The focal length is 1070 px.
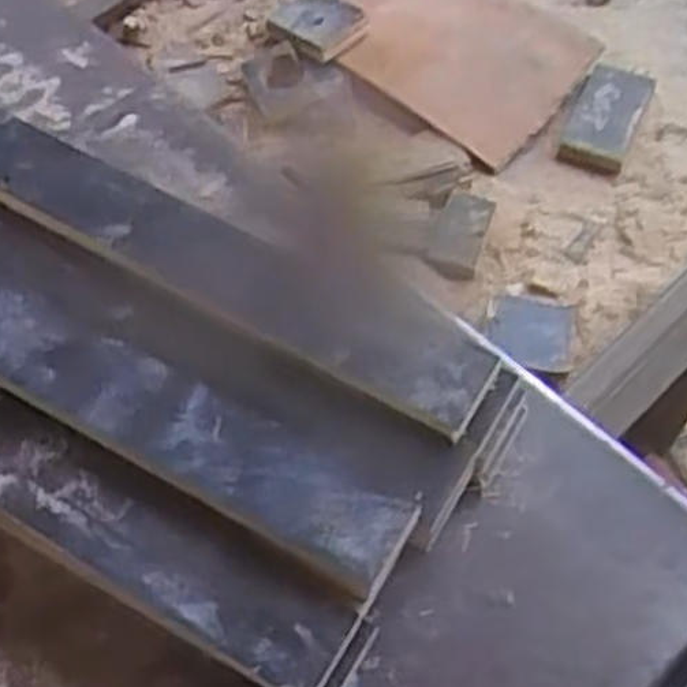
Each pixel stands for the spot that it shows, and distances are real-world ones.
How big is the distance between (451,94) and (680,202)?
181mm

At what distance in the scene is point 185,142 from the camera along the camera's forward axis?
70.1cm

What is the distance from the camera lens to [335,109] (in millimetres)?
813

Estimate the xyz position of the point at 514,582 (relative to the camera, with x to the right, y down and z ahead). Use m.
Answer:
(0.086, 0.121, 0.545)

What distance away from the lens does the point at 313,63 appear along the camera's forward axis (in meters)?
0.824

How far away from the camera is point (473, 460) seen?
54.0 centimetres

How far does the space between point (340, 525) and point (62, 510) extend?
13.9 cm

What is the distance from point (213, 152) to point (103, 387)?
0.223 meters

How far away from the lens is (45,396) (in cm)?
52.5

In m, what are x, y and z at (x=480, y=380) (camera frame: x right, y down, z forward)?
(0.068, 0.019, 0.541)

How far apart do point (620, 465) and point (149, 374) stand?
0.252 m

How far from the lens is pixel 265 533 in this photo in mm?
491

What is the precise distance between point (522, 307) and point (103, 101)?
1.025 ft

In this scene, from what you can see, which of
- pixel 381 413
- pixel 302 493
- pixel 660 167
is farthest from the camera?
pixel 660 167

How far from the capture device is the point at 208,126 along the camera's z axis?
2.303ft

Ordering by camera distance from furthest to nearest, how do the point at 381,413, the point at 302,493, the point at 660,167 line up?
1. the point at 660,167
2. the point at 381,413
3. the point at 302,493

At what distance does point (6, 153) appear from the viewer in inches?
24.90

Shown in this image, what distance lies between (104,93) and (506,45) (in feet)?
1.004

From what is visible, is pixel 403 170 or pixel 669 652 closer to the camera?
pixel 669 652

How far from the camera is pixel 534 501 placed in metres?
0.567

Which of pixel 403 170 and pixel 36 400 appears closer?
pixel 36 400

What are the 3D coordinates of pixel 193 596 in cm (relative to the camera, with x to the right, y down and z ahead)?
(-6.9, 11.6, 48.7)

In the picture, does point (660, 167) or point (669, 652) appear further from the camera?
point (660, 167)
